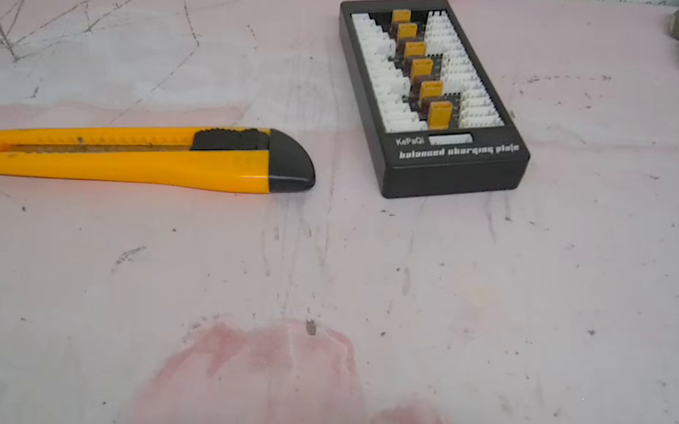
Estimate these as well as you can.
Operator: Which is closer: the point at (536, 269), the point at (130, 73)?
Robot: Pretty sure it's the point at (536, 269).
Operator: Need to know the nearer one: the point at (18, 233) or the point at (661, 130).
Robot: The point at (18, 233) is nearer the lens.
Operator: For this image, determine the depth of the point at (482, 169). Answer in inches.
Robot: 9.1 inches.
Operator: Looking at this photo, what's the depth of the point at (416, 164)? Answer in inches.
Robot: The camera is 8.9 inches from the point at (416, 164).
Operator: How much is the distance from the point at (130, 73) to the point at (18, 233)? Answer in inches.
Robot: Close to 4.8 inches.
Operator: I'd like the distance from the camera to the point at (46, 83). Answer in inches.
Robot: I'd say 11.6 inches.
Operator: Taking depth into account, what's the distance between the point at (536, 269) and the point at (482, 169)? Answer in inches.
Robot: About 2.0 inches apart.
